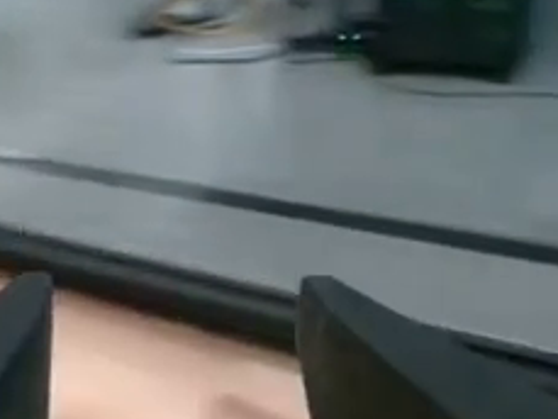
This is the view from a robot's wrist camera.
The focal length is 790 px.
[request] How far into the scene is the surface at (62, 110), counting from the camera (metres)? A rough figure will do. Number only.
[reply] 2.75
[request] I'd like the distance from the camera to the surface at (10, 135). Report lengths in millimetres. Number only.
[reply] 2583
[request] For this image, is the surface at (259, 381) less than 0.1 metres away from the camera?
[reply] no
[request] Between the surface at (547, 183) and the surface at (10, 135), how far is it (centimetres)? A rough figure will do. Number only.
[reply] 162
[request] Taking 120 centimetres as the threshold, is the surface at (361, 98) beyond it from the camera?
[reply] yes
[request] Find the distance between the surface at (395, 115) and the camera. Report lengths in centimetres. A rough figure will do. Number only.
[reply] 258
